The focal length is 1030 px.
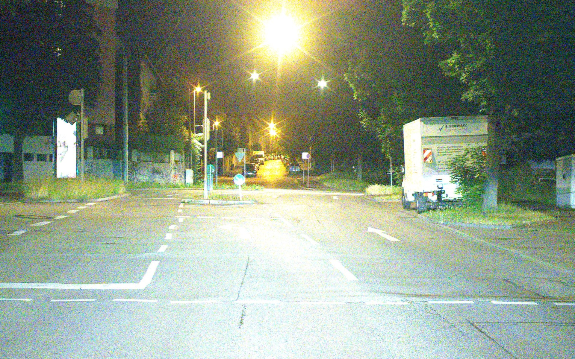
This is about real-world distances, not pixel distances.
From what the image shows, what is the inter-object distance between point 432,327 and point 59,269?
6.78 m

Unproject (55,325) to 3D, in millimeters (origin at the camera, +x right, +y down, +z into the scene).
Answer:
(-2218, 1432, 9894)

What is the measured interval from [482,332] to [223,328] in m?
2.46

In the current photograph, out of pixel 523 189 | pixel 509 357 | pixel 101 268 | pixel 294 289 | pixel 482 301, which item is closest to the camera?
pixel 509 357

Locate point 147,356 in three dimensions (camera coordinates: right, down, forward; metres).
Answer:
(-1.11, 1.44, 8.25)

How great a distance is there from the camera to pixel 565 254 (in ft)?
59.1

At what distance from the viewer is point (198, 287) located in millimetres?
13016

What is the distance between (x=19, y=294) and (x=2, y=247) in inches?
253

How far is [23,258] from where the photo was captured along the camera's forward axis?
650 inches

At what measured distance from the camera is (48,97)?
4809 centimetres

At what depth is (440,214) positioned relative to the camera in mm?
29673

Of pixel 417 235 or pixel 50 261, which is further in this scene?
pixel 417 235

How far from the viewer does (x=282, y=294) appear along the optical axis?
12279mm

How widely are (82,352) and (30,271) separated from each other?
21.4 ft

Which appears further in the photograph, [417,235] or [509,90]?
[509,90]

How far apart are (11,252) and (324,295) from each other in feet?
23.8

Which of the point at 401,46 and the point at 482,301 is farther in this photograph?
the point at 401,46

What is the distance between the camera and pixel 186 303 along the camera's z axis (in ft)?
37.4

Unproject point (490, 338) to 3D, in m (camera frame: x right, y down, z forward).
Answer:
(1.86, 1.47, 9.32)

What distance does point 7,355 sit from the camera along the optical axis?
27.1 ft

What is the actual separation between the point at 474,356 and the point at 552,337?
121 cm

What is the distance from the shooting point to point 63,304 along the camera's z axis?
444 inches

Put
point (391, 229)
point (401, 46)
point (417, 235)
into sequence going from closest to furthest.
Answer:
point (417, 235) → point (391, 229) → point (401, 46)
